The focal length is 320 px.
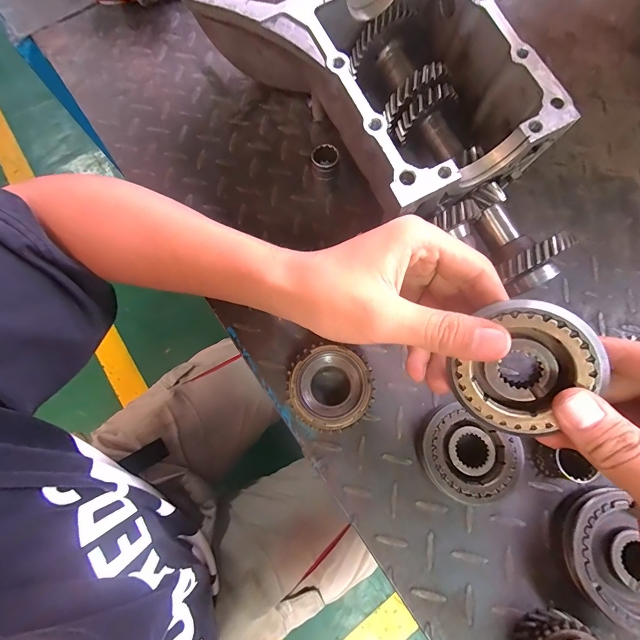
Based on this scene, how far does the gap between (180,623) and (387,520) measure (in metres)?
0.186

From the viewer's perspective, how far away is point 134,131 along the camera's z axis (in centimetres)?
35.2

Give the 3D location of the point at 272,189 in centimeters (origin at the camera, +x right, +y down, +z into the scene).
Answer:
(-4.8, -13.2, 32.8)

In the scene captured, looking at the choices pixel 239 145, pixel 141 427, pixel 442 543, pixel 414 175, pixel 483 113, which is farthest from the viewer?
pixel 141 427

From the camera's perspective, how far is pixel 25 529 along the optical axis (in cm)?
19.8

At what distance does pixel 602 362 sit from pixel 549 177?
26.0 cm

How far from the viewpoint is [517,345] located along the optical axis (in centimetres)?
16.5

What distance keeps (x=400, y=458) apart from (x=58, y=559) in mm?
232

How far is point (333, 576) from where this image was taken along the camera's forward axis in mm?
462

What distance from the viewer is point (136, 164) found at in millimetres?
340

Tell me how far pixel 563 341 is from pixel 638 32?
48.1cm

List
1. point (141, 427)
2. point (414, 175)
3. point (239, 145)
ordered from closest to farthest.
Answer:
point (414, 175), point (239, 145), point (141, 427)

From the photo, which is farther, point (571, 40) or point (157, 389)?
point (157, 389)

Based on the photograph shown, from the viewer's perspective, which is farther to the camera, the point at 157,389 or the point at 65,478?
the point at 157,389

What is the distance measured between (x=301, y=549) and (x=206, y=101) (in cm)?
58.7

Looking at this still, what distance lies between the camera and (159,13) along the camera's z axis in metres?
0.388

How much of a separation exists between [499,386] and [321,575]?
43.3 centimetres

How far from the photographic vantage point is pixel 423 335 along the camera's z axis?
6.58 inches

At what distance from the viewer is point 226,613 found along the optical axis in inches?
17.11

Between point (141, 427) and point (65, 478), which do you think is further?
point (141, 427)

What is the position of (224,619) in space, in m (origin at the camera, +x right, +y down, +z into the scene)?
(-0.128, 0.400, 0.434)

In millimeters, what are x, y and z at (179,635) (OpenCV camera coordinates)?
(-108, 243, 250)

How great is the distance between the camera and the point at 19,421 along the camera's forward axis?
0.865 feet
